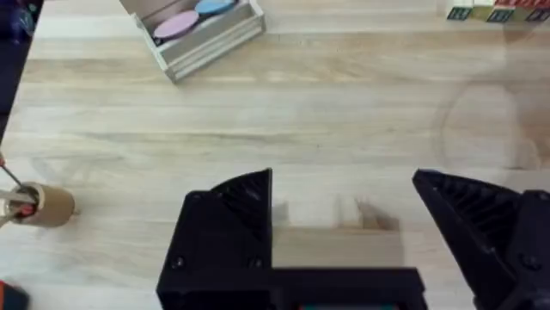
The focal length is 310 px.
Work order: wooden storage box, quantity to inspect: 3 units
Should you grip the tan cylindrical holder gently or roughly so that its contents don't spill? Gently
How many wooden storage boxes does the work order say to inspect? 3 units
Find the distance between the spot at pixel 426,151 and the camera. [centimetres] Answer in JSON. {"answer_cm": 45.6}
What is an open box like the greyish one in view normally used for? It is normally used for storing and carrying small items.
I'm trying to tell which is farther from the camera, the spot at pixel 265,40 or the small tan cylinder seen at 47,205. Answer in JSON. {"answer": "spot at pixel 265,40"}
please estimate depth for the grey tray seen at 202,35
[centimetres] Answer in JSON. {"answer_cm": 51.9}
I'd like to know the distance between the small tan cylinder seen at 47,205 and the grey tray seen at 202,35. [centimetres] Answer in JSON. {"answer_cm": 34.4}
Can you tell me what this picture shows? My black gripper fingers are over a pale wood-grain surface with a greyish box holding pink and blue items, a small tan cylindrical holder, and some patterned blocks near the edge.
